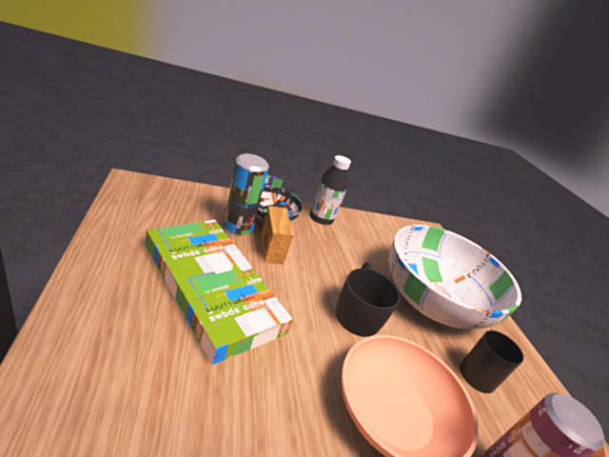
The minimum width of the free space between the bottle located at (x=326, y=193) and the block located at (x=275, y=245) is 11 cm.
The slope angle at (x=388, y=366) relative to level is 35°.
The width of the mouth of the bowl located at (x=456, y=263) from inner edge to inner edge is 20 cm.
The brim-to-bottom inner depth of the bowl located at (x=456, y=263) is 8 cm.
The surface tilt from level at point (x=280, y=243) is 90°.
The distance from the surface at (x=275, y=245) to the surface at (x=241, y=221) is 8 cm.
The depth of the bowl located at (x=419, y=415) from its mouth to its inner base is 4 cm.
